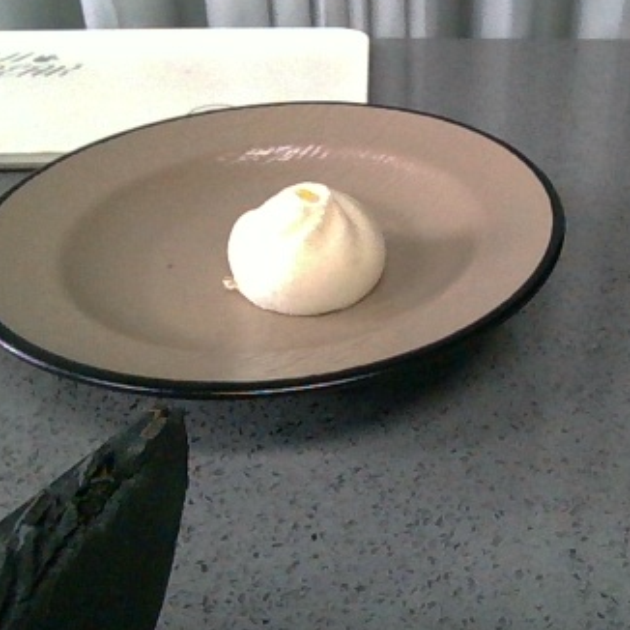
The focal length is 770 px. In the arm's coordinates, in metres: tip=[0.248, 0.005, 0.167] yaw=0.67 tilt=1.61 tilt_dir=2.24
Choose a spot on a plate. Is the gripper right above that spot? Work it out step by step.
Plate: pixel (95, 267)
Where the gripper would land: below the image
Gap right in the image: about -0.138 m
Gap up in the image: about 0.188 m
Image right, in the arm's axes = (cos(yaw), sin(yaw)) = (cos(0.67), sin(0.67)) = (0.784, 0.621)
Image up, in the arm's axes = (-sin(yaw), cos(yaw)) = (-0.621, 0.784)
Move = gap right * image right + gap up * image up = -0.138 * (0.784, 0.621) + 0.188 * (-0.621, 0.784) = (-0.225, 0.062) m
Goal = tip + move = (0.248, 0.005) + (-0.225, 0.062) = (0.023, 0.067) m
Distance to move = sqrt((-0.225)^2 + 0.062^2) = 0.233 m
Lined up (within 0.02 m)? 0.233 >= 0.02, so no
